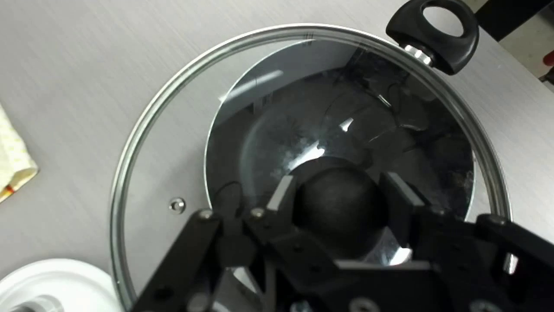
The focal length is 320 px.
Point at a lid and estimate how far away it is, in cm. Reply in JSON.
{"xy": [306, 100], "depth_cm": 23.3}
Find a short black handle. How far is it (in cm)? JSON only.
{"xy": [449, 49], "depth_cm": 30.0}
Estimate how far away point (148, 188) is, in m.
0.422
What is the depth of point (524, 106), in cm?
39.7
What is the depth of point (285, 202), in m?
0.136
